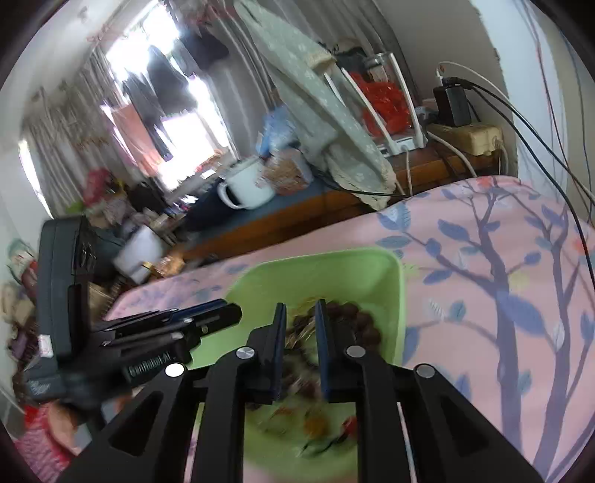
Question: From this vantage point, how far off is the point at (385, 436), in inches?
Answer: 1.6 in

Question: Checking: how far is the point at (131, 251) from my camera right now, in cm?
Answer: 144.3 cm

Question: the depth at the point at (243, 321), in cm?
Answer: 22.7 cm

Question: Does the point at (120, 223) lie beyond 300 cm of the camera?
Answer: no

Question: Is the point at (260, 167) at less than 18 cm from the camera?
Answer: no

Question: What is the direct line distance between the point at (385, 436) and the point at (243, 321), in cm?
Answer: 20.5 cm

